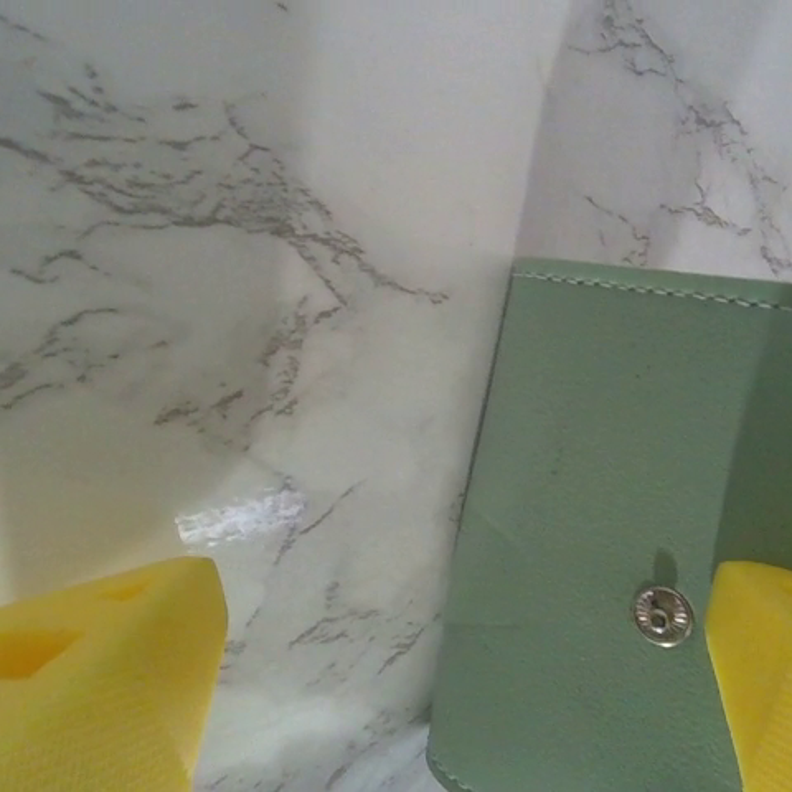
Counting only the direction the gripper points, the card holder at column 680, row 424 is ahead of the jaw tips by 1.8 cm.
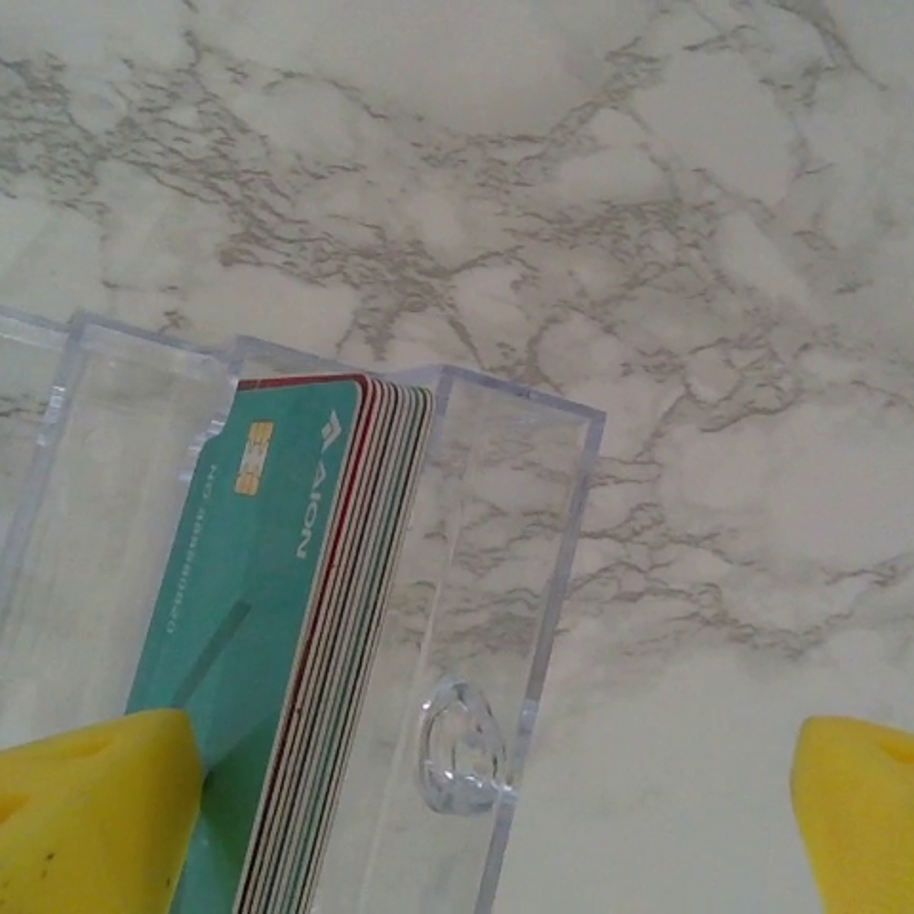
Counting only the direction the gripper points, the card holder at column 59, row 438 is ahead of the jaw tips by 8.0 cm.
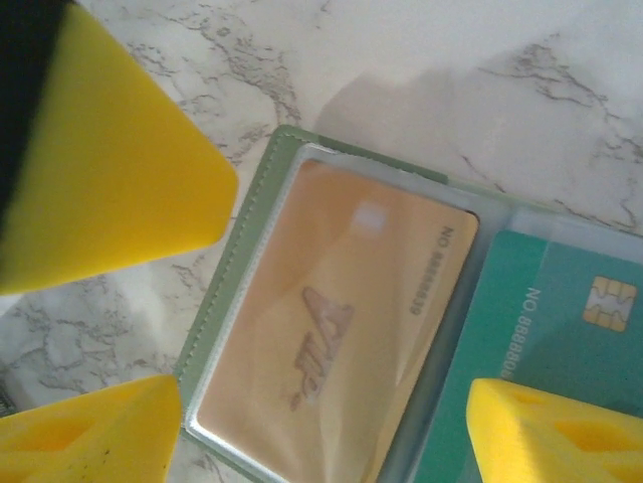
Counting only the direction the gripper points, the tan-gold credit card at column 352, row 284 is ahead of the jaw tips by 2.5 cm.
